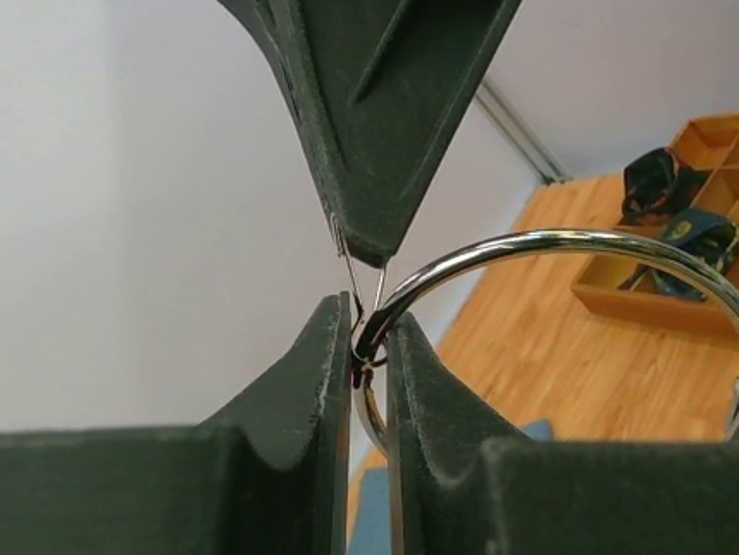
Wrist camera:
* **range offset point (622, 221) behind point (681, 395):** 14.1 cm
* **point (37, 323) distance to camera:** 71.7 cm
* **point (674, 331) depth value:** 64.2 cm
